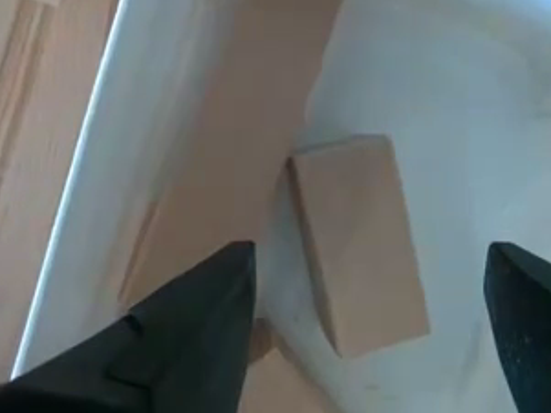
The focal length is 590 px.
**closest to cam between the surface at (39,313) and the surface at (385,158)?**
the surface at (39,313)

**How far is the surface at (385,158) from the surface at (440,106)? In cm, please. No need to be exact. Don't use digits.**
four centimetres

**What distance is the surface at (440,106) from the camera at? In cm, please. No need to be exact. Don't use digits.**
twenty centimetres

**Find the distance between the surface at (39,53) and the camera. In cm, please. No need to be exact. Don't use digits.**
nineteen centimetres

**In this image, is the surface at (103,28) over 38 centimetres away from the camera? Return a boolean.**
false

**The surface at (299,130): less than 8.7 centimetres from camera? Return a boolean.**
false

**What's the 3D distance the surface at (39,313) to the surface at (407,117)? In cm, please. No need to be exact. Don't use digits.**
thirteen centimetres

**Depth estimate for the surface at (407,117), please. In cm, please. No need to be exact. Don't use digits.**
twenty centimetres

